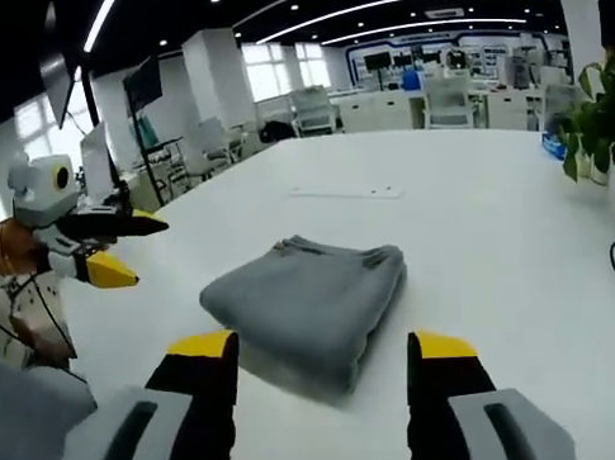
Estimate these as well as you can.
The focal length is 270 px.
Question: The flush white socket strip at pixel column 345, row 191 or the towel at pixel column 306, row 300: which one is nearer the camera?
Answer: The towel.

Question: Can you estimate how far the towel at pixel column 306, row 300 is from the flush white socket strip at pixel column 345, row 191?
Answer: 0.38 m.

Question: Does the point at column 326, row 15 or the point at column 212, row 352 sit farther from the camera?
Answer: The point at column 326, row 15.

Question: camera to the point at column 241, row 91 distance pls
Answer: 4.27 m.

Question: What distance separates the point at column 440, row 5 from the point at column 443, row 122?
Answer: 4.19 m.

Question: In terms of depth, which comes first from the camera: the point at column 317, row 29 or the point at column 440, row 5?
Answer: The point at column 440, row 5.

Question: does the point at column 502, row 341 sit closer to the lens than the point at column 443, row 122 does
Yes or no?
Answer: Yes.

